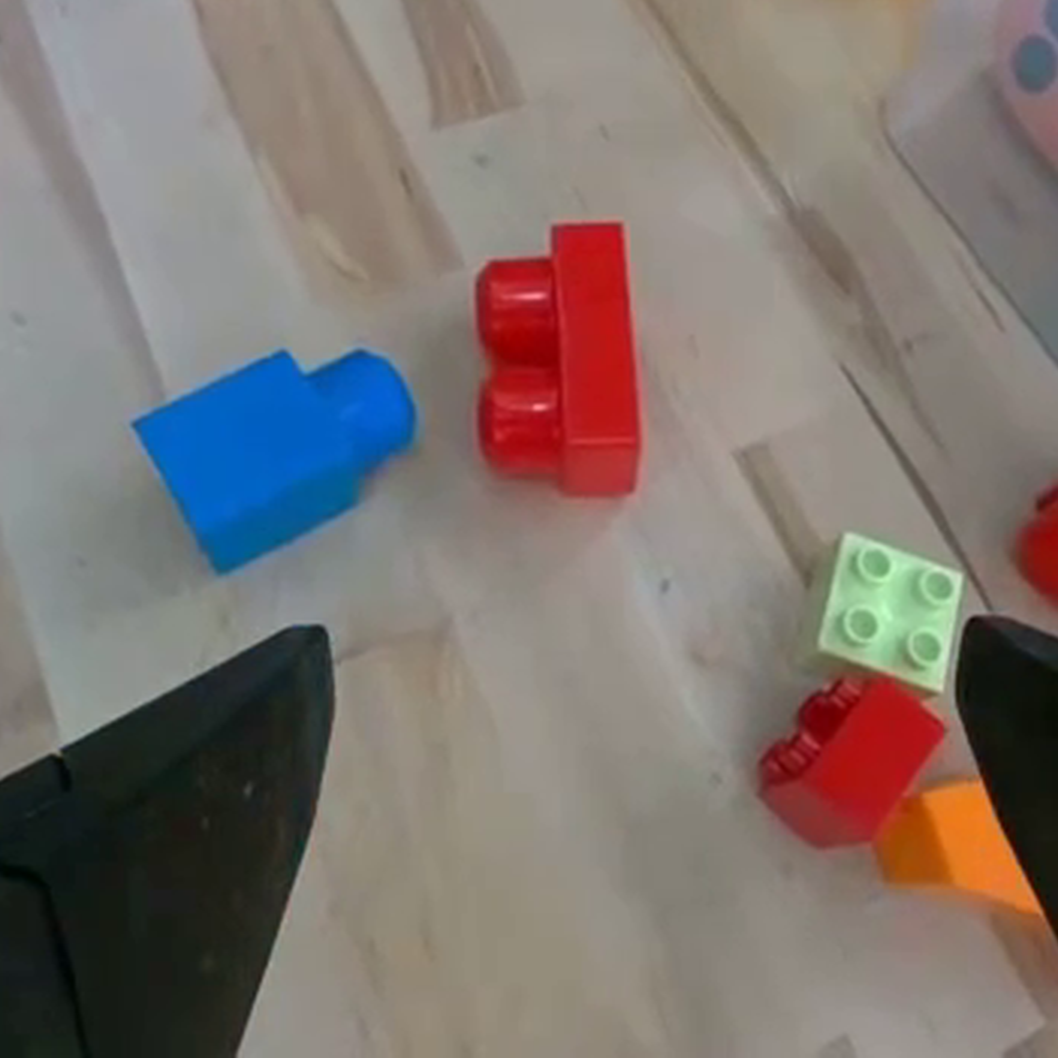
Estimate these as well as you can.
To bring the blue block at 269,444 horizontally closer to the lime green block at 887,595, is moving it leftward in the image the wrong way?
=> Yes.
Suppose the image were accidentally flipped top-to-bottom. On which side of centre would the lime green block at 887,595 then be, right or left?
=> Right.
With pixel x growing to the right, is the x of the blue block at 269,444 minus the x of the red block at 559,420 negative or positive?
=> Negative.
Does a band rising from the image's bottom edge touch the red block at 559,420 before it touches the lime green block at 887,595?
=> No.
